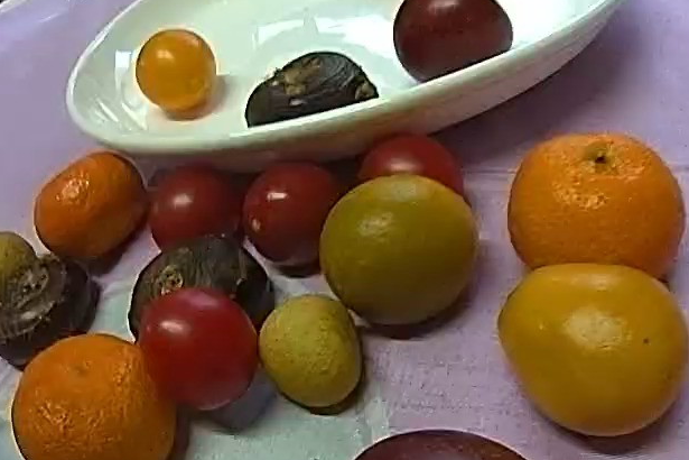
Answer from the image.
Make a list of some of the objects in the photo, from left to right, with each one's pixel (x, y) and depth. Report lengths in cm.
- yellow cherry tomato: [176, 70]; 25.1 cm
- red cherry tomato: [187, 203]; 20.3 cm
- red cherry tomato: [198, 345]; 15.3 cm
- red cherry tomato: [287, 208]; 19.0 cm
- small yellow-green fruit: [310, 345]; 16.0 cm
- dark brown mushroom: [313, 83]; 20.7 cm
- red cherry tomato: [410, 154]; 19.4 cm

